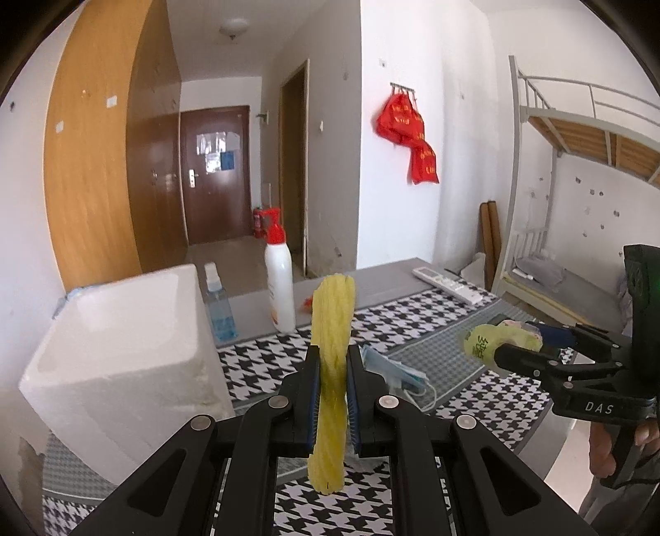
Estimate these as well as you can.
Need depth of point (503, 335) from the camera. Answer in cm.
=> Approximately 15.4 cm.
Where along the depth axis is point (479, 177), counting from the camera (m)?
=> About 1.828 m.
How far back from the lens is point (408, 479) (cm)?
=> Point (408, 479) sits about 4.7 cm away.
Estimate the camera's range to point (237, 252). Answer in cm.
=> I'd say 304.3 cm.
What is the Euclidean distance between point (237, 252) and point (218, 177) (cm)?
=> ~123.3 cm
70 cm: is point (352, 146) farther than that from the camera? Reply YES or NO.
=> YES.
